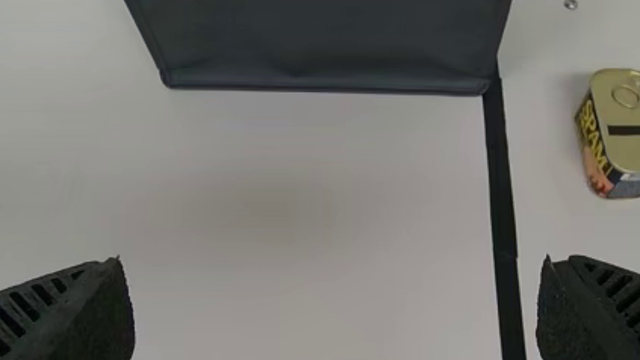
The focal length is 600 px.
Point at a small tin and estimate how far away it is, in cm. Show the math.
Position in the image: (621, 120)
Endpoints: (608, 70), (639, 195)
Span in the image = √((639 - 608)² + (195 - 70)²) = 129 px
Actual span ≈ 10.8 cm
Depth = focal length × actual span / span in the image = 600 × 10.8 / 129 = 50.2 cm
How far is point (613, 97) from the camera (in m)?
0.483
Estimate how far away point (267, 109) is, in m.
0.532
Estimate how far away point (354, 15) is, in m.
0.466
